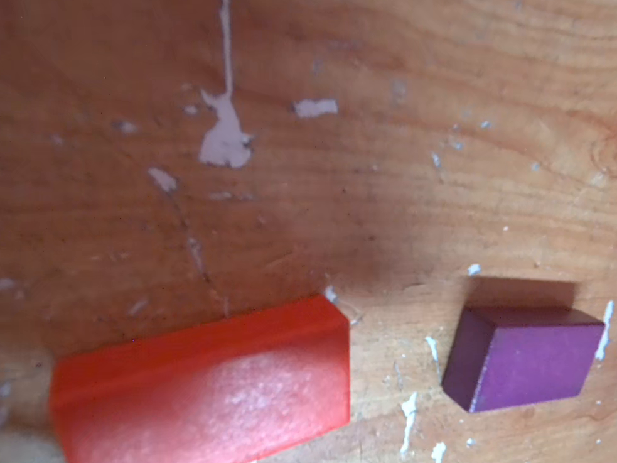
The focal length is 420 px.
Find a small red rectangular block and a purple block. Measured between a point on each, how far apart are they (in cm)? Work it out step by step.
Small red rectangular block: pixel (171, 408), depth: about 8.4 cm
Purple block: pixel (523, 355), depth: about 13.3 cm
Offset in the image plane: about 9.1 cm
Depth offset = 13.3 - 8.4 = 4.9 cm
Distance = sqrt(offset in the image plane^2 + depth offset^2) = sqrt(9.1^2 + 4.9^2) = 10.3 cm
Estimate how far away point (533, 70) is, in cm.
11.6
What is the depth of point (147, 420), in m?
0.08
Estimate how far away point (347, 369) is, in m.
0.10
